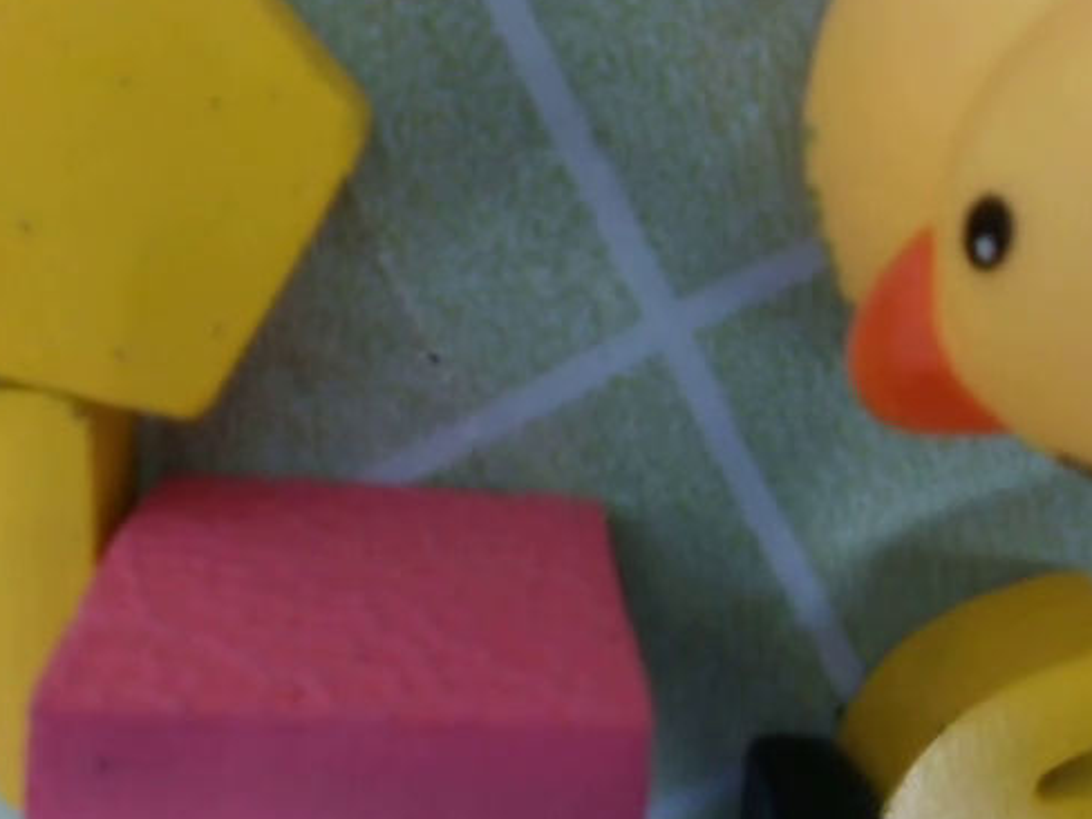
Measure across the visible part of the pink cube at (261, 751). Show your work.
True size ~ 3.2 cm
Endpoints: (30, 751), (650, 751)
Size in pixels = 650 - 30 = 620 px
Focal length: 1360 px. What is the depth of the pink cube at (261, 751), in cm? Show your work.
Depth = focal length * true size / size in pixels = 1360 * 3.2 / 620 = 7.0 cm
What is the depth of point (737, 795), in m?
0.115
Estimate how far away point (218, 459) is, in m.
0.102
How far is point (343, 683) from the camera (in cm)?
7.3
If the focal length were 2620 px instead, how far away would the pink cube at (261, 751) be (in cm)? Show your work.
Depth = focal length * true size / size in pixels = 2620 * 3.2 / 620 = 13.5 cm
